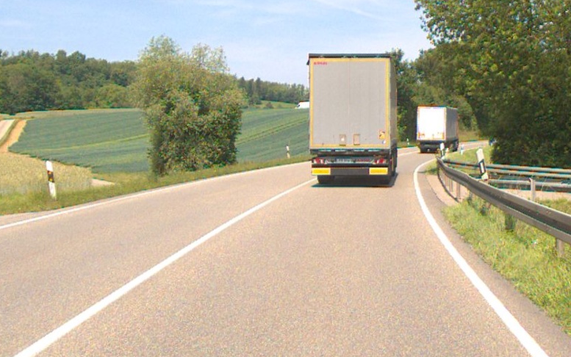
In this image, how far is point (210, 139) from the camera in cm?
7651

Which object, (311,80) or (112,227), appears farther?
(311,80)

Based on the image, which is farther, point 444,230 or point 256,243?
point 444,230

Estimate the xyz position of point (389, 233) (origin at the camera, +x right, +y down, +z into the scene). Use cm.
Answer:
(172, 86, 1956)

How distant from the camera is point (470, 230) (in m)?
19.4

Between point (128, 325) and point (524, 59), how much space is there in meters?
39.2

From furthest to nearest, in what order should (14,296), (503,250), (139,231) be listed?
(139,231), (503,250), (14,296)

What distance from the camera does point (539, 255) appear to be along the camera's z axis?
13.7 m

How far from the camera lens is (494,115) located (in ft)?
166

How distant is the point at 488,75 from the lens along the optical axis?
154 feet

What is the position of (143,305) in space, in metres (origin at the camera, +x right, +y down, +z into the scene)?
(-1.30, 1.11, 10.99)

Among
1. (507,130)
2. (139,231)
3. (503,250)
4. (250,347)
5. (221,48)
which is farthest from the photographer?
(221,48)

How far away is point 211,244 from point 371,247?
2350 millimetres

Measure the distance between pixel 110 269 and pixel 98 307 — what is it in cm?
331

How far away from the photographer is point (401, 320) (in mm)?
10118

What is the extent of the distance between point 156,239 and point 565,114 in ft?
106

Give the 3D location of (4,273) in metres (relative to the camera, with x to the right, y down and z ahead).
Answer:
(-3.20, 1.03, 13.75)

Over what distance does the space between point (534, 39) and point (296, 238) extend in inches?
1187

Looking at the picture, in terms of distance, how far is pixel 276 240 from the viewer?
18.1 metres

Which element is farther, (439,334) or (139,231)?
(139,231)

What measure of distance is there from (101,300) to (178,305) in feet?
3.02

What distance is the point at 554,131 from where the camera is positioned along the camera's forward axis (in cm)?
4810

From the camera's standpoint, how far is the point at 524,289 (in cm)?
1217
